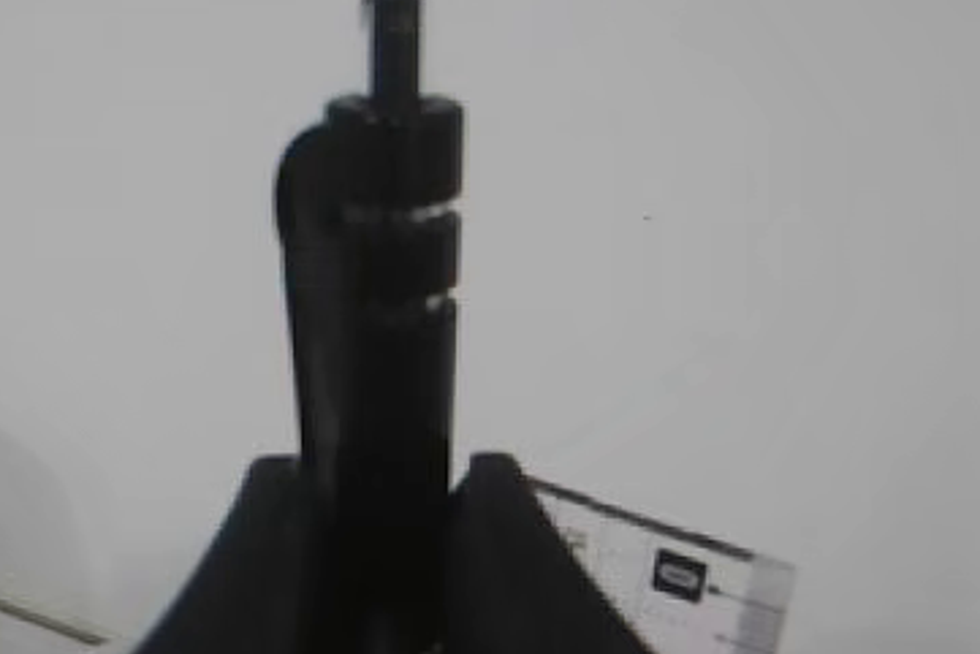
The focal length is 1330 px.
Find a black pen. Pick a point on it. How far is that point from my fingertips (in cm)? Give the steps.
Where the fingertips would meet: pixel (374, 494), depth ≈ 12.1 cm
Black pen: pixel (384, 240), depth ≈ 10.6 cm
Ahead = object depth - fingertip depth = 10.6 - 12.1 = -1.5 cm
Right of the fingertips ≈ 0.1 cm
Down from the fingertips ≈ -2.3 cm
Total distance = sqrt(ahead^2 + right^2 + down^2) = sqrt((-1.5)^2 + 0.1^2 + (-2.3)^2) = 2.7 cm
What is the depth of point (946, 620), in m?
0.300
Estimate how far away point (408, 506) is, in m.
0.113
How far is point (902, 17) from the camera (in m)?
0.507
